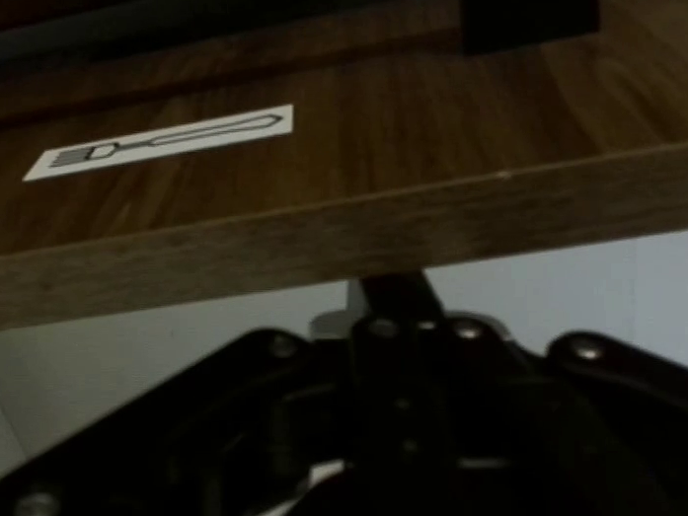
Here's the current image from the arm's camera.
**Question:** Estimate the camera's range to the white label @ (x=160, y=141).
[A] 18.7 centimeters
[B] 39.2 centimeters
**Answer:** A

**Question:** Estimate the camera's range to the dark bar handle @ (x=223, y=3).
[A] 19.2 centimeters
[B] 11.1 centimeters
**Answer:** A

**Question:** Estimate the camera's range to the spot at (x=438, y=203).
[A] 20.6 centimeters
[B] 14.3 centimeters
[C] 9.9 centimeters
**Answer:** B

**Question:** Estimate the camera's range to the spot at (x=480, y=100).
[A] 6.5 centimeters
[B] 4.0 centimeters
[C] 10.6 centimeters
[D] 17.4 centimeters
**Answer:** D

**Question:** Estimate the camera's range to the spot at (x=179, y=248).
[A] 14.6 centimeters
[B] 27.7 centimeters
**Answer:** A

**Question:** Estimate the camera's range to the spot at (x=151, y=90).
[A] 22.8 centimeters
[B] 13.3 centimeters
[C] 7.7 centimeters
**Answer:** A

